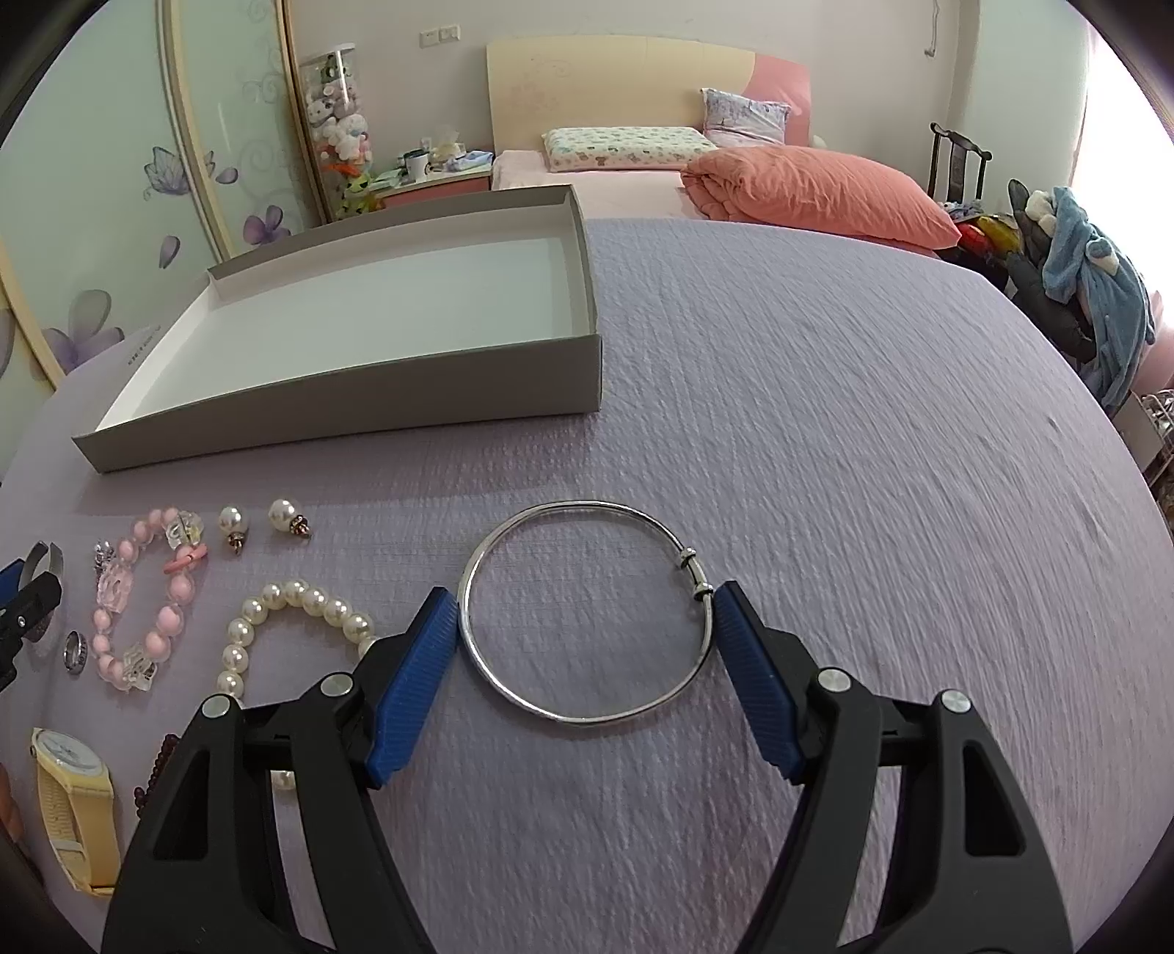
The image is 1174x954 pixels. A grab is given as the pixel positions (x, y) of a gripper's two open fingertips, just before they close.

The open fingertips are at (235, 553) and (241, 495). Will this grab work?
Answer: No

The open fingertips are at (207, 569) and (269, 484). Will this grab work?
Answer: Yes

